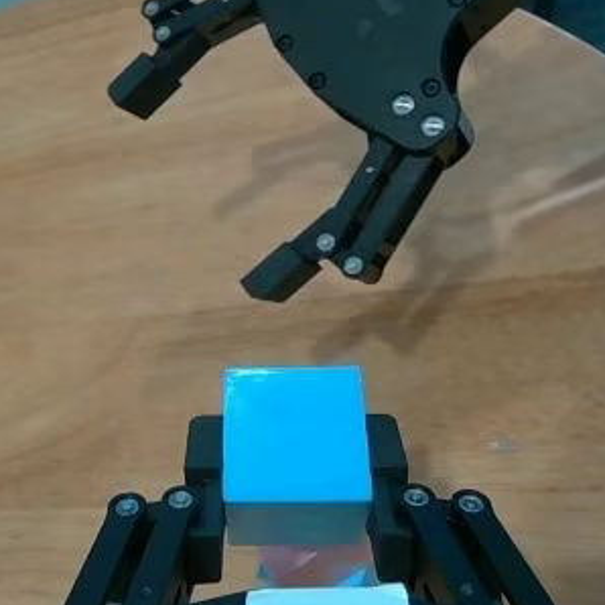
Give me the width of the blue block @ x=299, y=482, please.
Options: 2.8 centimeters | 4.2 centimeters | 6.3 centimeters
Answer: 2.8 centimeters
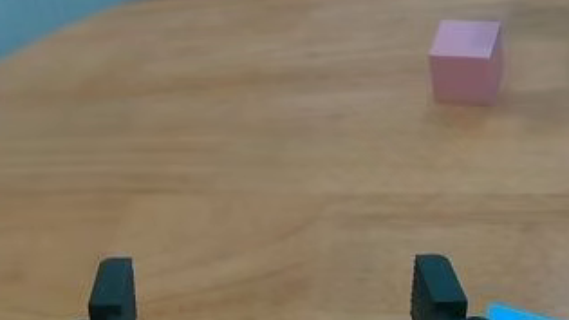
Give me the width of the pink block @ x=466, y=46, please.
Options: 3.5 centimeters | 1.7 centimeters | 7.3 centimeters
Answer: 3.5 centimeters
